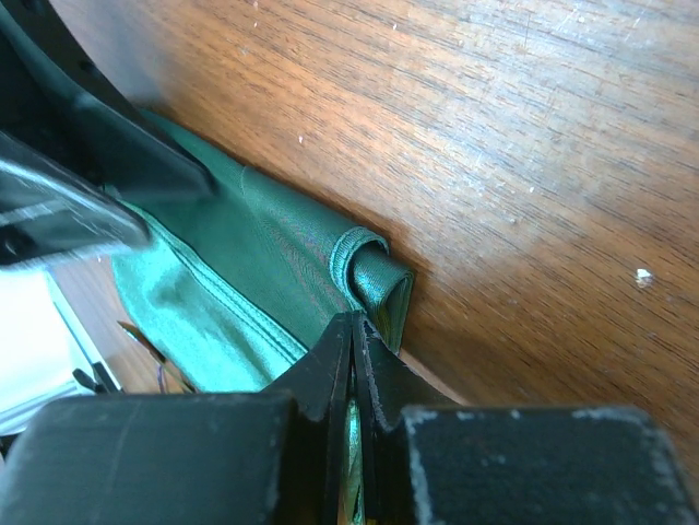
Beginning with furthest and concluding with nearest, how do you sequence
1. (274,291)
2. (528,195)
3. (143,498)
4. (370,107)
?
(274,291), (370,107), (528,195), (143,498)

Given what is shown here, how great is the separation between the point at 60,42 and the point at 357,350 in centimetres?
20.4

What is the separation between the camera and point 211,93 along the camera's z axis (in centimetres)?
18.1

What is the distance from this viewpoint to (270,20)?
0.465 ft

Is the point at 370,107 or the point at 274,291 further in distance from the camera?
the point at 274,291

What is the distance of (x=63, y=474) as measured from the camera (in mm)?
30

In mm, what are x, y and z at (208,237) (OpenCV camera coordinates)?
(-75, -16, 214)

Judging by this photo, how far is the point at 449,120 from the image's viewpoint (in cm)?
10.9

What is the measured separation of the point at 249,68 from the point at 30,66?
11.7cm

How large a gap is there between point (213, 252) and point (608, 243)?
0.17 meters

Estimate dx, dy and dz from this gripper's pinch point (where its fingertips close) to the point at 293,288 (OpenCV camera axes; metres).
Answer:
(-0.025, -0.010, 0.025)

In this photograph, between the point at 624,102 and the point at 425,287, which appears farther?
the point at 425,287

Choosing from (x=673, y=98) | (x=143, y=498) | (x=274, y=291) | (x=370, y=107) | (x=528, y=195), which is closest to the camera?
(x=143, y=498)

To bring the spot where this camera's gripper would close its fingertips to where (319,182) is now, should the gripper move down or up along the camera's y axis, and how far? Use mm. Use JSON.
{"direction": "up", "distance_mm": 48}

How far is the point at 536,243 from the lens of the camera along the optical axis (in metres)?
0.10

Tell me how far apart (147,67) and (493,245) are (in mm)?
198

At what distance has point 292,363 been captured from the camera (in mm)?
188

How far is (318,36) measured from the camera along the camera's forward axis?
0.13 meters

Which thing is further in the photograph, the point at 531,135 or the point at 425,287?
the point at 425,287

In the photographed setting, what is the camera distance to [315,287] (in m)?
0.16

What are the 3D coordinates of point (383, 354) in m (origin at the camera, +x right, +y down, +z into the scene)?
(0.006, 0.020, 0.102)

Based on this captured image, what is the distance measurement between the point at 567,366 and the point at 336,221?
0.08 metres

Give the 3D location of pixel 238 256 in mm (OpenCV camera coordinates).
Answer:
(-55, -6, 198)

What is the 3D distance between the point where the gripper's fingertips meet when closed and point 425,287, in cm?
3.0

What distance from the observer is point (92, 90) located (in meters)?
0.19

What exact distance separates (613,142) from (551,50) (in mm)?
23

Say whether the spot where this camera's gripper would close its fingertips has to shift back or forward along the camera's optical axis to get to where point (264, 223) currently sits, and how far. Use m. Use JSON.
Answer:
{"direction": "forward", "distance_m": 0.023}
